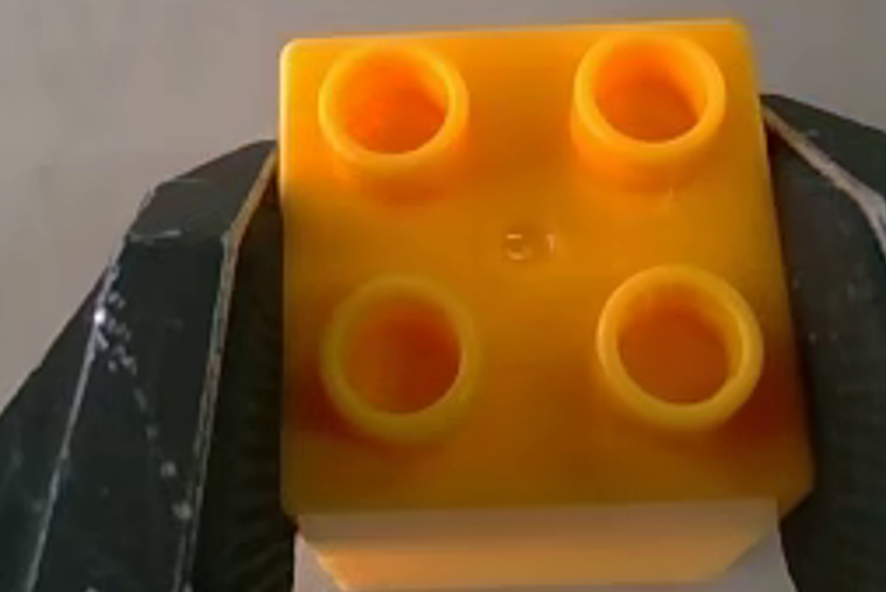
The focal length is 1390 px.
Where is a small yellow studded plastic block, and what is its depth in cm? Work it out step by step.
Location: (537, 303)
Edges: (532, 30), (551, 587)
Span in pixels = sqrt((551 - 532)^2 + (587 - 30)^2) = 557 px
Physical span ≈ 3.8 cm
Depth = focal length * physical span / span in pixels = 1390 * 3.8 / 557 = 9.5 cm
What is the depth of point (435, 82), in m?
0.092
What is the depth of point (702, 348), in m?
0.084
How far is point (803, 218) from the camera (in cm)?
8.6
